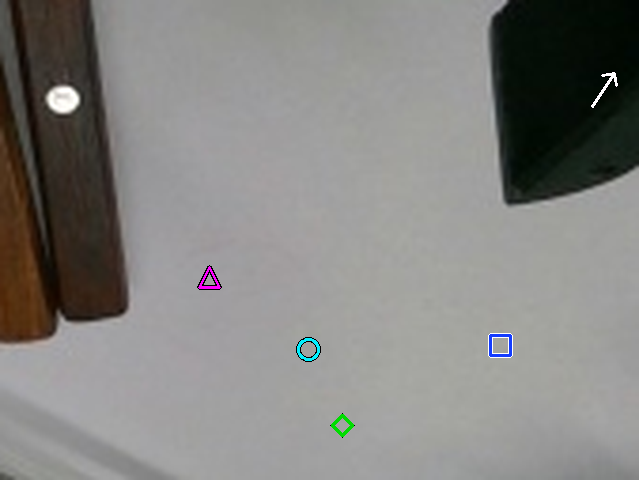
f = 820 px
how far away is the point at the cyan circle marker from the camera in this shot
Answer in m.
0.221

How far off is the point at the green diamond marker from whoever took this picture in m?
0.248

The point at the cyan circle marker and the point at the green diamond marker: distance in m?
0.039

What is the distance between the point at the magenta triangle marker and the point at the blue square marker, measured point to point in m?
0.089

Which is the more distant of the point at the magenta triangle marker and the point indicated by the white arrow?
point at the magenta triangle marker

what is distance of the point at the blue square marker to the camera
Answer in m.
0.238

